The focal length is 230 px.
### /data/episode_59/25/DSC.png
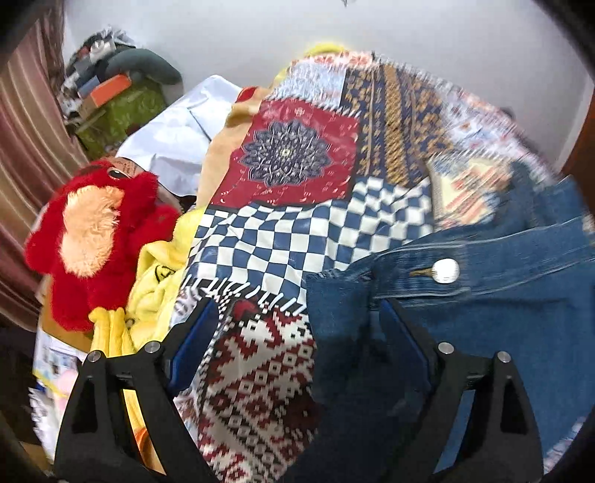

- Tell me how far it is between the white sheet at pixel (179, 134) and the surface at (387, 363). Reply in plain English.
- It comes to 58cm.
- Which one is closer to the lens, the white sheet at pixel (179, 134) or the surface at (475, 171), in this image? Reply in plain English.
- The surface at (475, 171), I think.
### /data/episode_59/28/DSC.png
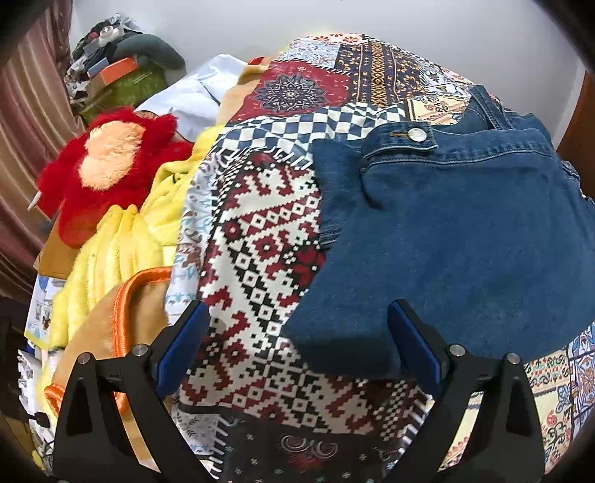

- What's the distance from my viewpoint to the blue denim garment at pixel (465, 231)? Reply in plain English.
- About 14cm.
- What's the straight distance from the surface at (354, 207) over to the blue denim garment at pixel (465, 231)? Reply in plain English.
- My estimate is 9cm.
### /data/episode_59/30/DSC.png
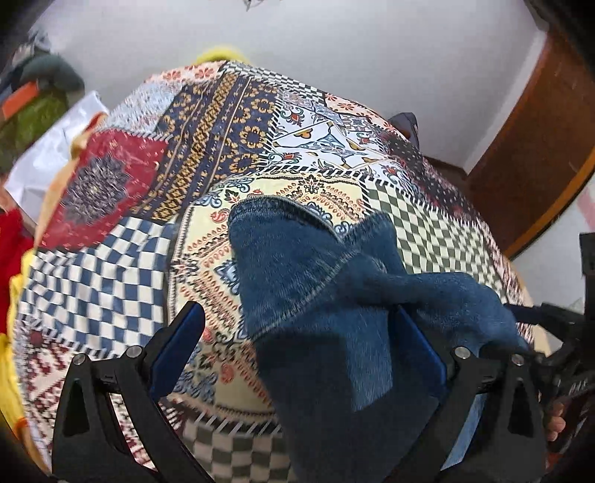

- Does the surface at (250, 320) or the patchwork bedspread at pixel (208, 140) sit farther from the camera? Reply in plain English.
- It's the patchwork bedspread at pixel (208, 140).
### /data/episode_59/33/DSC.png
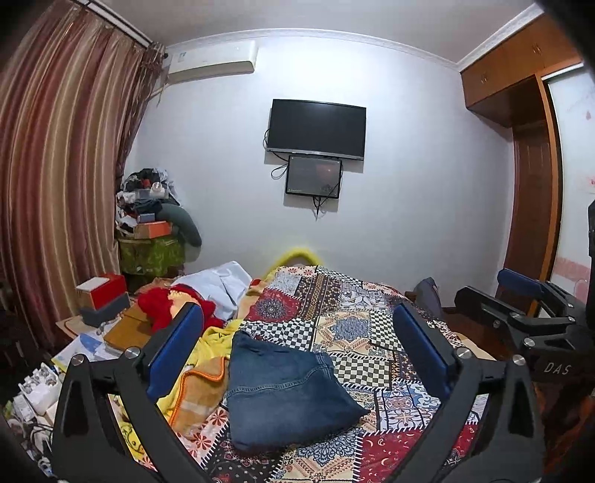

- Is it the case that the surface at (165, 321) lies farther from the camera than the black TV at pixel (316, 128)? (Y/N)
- N
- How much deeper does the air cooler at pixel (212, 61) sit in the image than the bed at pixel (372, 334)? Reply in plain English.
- Just about 80cm.
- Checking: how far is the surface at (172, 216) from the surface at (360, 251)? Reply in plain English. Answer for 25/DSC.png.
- It comes to 28cm.
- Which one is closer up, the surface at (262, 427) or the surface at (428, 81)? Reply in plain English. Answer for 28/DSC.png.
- The surface at (262, 427), by the look of it.
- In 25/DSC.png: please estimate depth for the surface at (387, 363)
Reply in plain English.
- It's roughly 14cm from the lens.
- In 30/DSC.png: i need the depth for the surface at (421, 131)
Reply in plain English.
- Around 136cm.
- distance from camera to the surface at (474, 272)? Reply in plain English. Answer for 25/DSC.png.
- Estimated at 14cm.
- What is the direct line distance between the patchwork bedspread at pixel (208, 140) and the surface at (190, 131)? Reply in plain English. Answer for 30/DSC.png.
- The distance is about 4cm.
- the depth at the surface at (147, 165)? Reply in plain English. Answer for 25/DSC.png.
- Looks like 35cm.
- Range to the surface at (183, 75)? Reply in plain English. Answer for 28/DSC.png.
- 104cm from the camera.
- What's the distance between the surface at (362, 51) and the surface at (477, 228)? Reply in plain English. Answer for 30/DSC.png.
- They're about 112cm apart.
